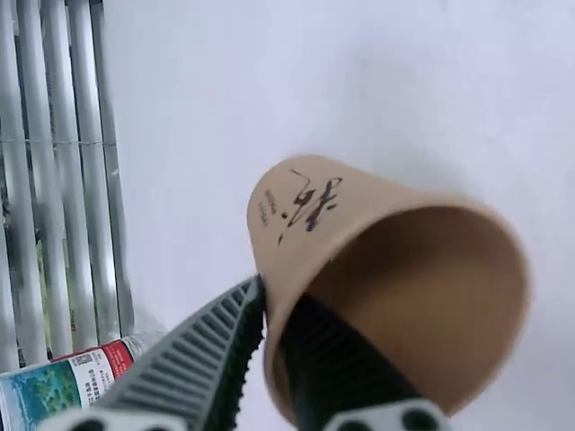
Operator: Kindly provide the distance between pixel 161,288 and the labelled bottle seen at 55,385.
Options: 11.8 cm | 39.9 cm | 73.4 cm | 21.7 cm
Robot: 11.8 cm
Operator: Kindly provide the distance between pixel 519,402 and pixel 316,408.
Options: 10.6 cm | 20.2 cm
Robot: 10.6 cm
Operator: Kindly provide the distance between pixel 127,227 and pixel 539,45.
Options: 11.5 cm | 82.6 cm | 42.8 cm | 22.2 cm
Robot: 42.8 cm
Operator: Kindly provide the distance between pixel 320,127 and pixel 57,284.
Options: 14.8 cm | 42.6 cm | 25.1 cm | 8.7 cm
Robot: 42.6 cm
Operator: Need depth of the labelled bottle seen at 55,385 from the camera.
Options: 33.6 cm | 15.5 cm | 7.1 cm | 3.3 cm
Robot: 33.6 cm
